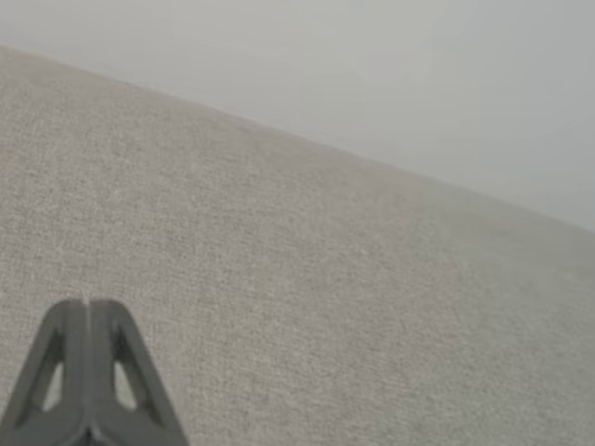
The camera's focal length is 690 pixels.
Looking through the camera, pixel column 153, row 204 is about 28 cm away.
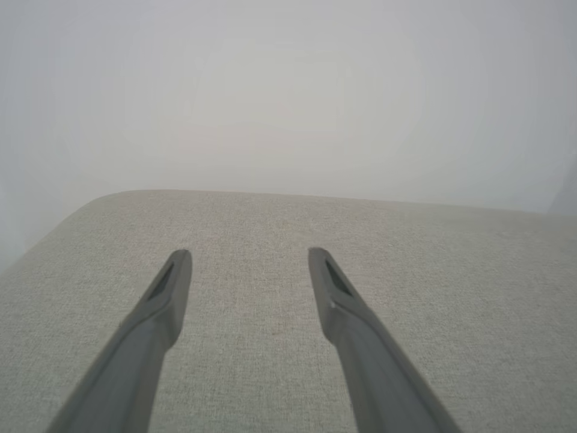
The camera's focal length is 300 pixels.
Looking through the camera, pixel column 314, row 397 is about 20 cm away.
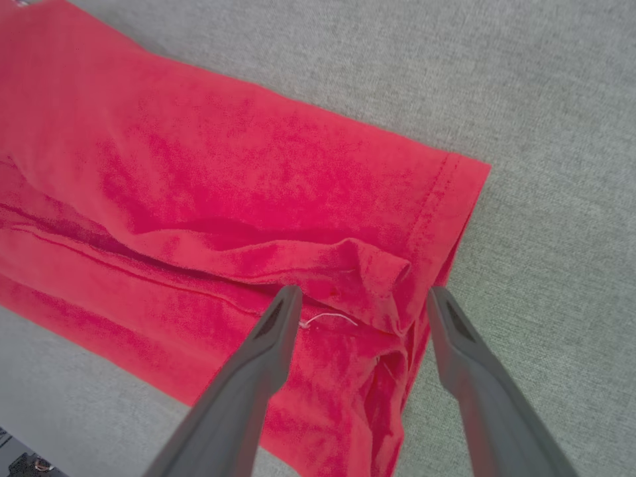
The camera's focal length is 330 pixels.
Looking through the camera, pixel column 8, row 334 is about 21 cm away.
